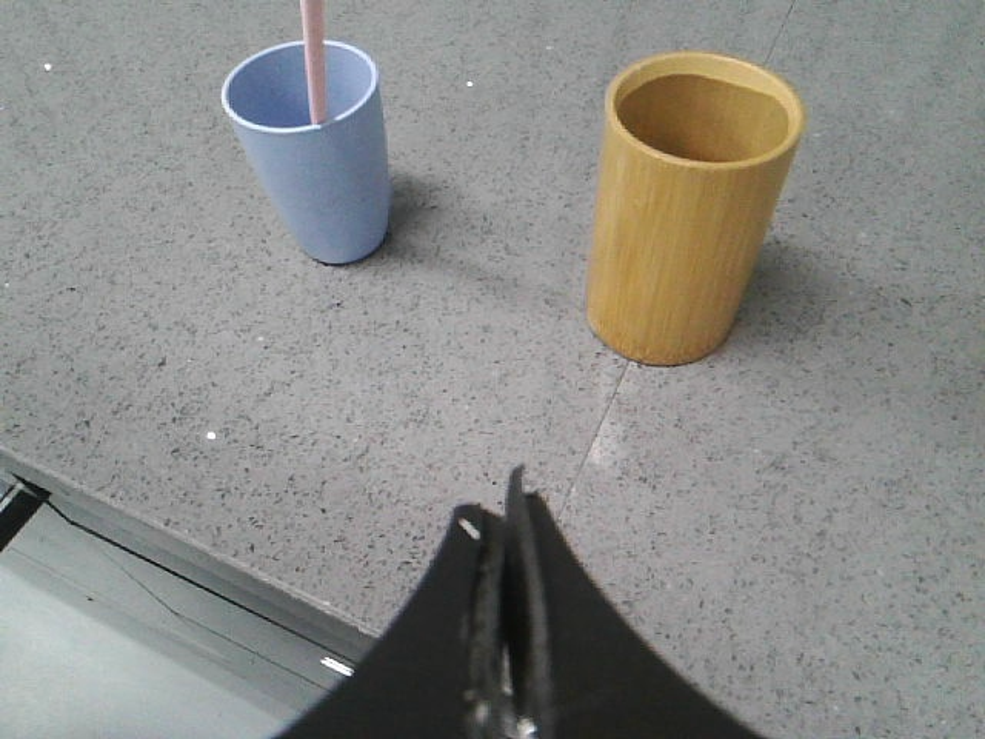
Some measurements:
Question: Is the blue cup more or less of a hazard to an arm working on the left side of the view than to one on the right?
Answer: more

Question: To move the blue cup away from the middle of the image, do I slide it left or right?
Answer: left

